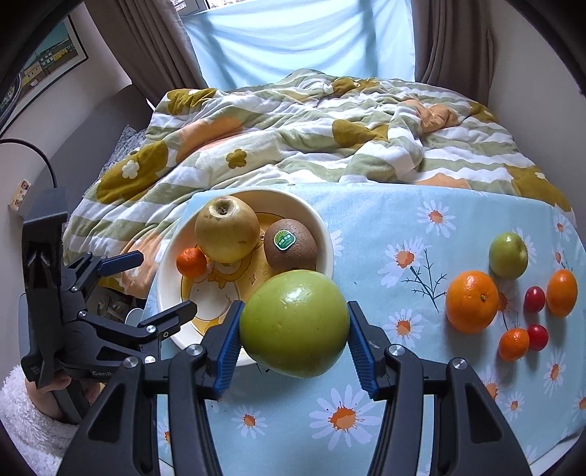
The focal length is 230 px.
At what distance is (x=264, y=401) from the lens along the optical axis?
177mm

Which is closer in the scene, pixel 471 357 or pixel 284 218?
pixel 471 357

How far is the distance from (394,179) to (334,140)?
0.752 feet

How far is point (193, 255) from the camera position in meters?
0.234

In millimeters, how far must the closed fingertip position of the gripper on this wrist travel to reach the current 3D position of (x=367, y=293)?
108

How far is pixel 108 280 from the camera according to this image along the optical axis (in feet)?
2.047

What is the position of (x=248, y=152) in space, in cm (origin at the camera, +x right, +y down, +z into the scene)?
(-13.3, -29.2, 61.6)

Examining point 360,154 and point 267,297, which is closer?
point 267,297

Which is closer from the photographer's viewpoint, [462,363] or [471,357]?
[462,363]

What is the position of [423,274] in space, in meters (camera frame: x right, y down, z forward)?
(0.135, 0.025, 0.205)

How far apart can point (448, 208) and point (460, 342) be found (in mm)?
165

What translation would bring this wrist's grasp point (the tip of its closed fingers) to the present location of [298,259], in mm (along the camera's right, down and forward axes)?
(4, -29, 73)

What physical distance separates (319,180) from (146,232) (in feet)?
1.806

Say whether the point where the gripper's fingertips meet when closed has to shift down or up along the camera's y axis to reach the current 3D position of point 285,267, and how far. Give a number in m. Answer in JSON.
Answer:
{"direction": "up", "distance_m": 0.022}

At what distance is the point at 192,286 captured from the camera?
24.6 cm

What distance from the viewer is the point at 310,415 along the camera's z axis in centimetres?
16.3

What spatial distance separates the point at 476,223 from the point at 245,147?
61.7cm

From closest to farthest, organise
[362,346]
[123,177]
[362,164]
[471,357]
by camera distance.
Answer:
1. [362,346]
2. [471,357]
3. [362,164]
4. [123,177]

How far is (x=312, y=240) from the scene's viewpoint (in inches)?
8.37

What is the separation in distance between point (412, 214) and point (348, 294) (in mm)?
127

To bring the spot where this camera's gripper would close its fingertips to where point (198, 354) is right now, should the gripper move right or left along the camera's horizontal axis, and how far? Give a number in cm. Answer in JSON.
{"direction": "left", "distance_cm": 3.7}

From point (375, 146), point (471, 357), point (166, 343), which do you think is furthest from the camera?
point (375, 146)

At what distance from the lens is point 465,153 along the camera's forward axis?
0.504 meters

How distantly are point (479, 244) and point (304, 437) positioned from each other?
0.282m

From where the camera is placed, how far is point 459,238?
0.695ft

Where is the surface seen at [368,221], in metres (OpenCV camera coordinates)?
(0.088, -0.034, 0.249)

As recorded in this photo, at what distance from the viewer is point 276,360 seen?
8.8 centimetres
